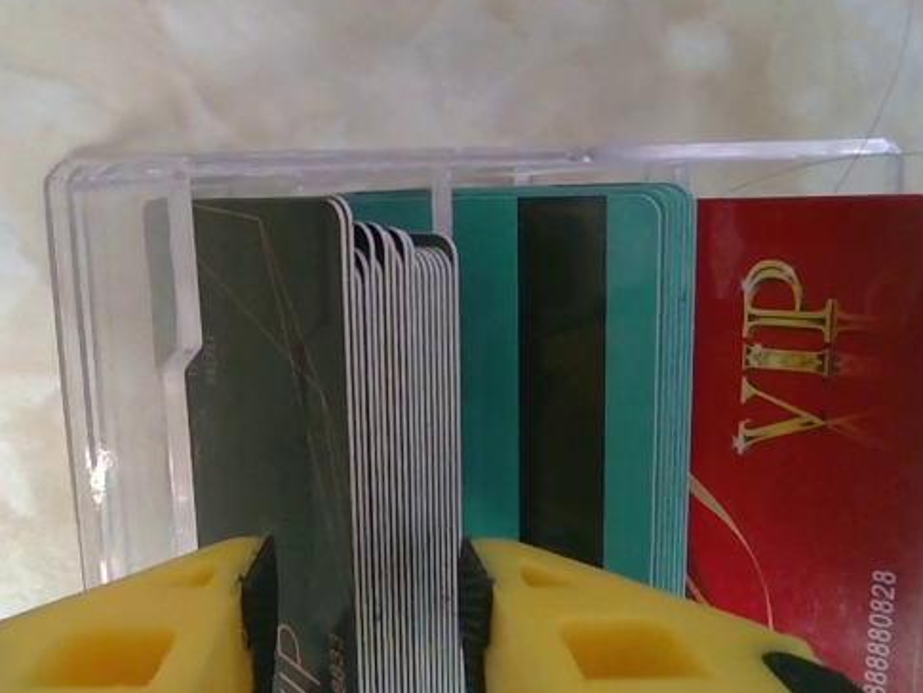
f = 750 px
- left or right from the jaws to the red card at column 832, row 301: right
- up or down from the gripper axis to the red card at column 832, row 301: up
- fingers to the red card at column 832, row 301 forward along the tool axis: 3.1 cm
